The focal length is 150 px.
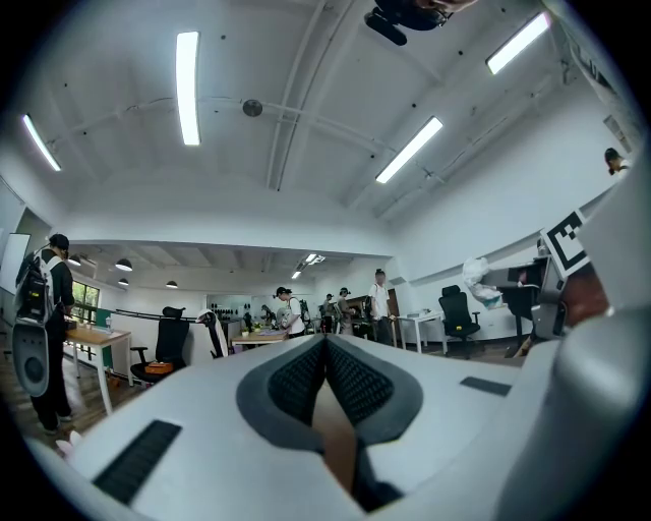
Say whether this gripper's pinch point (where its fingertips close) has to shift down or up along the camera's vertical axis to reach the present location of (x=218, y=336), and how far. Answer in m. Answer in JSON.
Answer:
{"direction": "down", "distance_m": 0.729}

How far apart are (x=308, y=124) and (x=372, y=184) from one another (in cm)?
162.7

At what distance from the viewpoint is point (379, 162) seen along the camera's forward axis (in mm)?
2418

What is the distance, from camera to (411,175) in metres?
2.644

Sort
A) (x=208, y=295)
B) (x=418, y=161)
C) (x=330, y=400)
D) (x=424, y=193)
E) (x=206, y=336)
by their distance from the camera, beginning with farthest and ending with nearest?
(x=208, y=295), (x=424, y=193), (x=418, y=161), (x=206, y=336), (x=330, y=400)

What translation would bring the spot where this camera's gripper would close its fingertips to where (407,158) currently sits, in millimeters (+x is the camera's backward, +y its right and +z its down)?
(-1628, 1134, -1459)

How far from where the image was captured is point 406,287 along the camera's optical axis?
133.72 inches

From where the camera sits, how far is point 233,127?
1665mm

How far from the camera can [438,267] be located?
2.685m

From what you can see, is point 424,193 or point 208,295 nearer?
point 424,193

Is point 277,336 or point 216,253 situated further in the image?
point 216,253

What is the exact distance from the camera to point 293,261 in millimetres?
5757

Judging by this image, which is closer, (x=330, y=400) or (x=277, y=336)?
(x=330, y=400)

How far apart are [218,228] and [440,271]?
4158 millimetres

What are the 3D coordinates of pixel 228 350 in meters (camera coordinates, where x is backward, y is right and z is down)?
(-1.700, -1.298, 1.226)

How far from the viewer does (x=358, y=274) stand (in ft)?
16.654

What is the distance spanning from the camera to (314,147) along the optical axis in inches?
85.62

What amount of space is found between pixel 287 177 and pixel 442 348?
4.393 meters

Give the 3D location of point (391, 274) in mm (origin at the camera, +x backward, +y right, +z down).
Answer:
(-3676, 1676, 359)

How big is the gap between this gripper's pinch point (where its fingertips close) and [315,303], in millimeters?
5856

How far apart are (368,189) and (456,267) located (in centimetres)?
229.7

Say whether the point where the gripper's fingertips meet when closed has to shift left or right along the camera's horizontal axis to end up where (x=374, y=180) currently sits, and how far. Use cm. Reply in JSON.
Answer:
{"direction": "right", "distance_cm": 95.0}

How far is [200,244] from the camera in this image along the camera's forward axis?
2064 mm

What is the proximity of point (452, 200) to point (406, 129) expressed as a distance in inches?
62.24

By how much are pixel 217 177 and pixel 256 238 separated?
1.564m

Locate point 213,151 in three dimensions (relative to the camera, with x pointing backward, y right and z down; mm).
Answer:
(-1937, -1889, -1852)

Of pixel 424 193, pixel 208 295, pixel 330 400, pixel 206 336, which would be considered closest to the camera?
pixel 330 400
